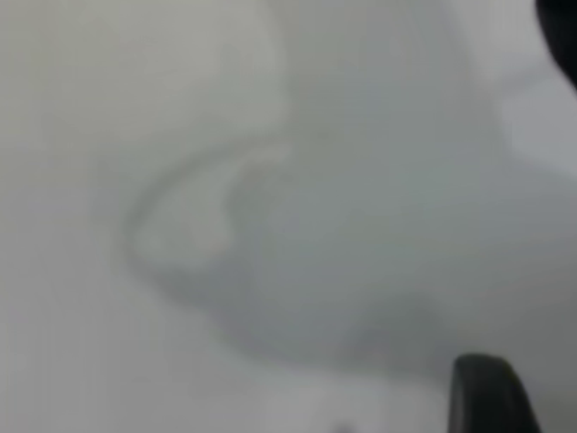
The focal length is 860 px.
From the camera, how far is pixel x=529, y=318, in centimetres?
28.5 cm
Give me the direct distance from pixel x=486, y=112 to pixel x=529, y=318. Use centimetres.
7.5 cm
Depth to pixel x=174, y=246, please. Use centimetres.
29.4 cm
